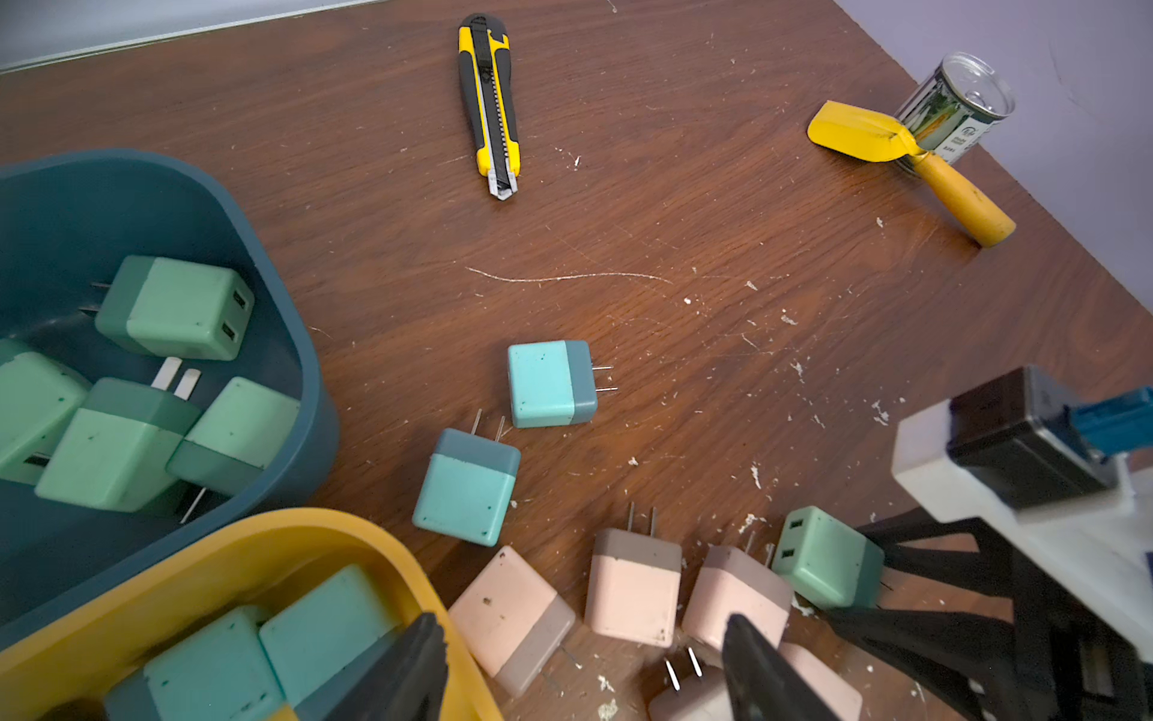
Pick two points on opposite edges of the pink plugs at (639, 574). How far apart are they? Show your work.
Actual span: about 4.3 cm
Endpoints: (590, 568), (680, 579)
Span in pixels = sqrt((680 - 590)^2 + (579 - 568)^2) = 91 px
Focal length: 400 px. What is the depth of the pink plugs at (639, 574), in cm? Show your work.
Distance from the camera = focal length * actual span / span in pixels = 400 * 4.3 / 91 = 18.9 cm
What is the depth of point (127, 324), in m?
0.181
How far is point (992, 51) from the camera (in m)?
0.441
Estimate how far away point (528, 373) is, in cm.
21.6
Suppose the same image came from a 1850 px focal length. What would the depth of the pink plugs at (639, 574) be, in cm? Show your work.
Distance from the camera = focal length * actual span / span in pixels = 1850 * 4.3 / 91 = 87.4 cm
